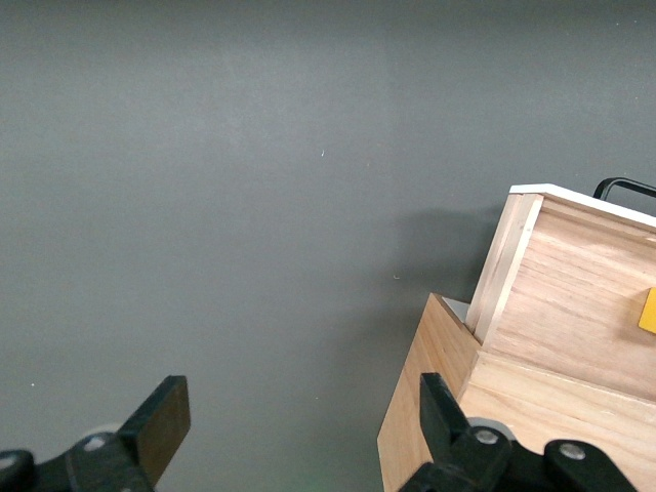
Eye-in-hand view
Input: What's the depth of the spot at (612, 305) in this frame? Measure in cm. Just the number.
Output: 45.9
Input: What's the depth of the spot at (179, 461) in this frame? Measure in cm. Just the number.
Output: 65.6
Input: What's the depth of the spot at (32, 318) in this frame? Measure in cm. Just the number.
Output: 61.2
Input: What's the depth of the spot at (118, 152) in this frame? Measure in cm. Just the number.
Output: 55.9
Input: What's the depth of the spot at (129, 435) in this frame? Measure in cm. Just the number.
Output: 11.4
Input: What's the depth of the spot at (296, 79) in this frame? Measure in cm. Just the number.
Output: 53.5
